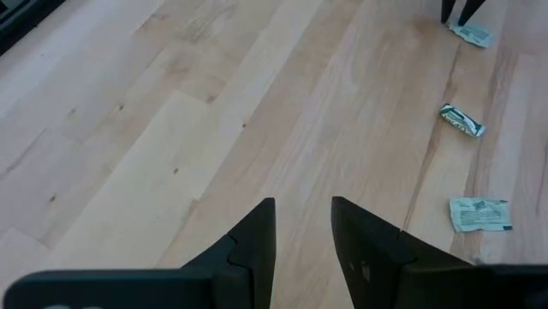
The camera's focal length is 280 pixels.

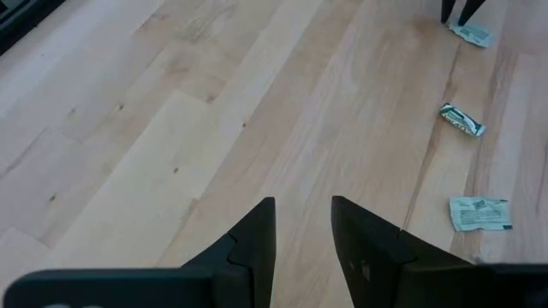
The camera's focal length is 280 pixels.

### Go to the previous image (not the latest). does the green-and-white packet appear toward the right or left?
right

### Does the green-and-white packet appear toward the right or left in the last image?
right

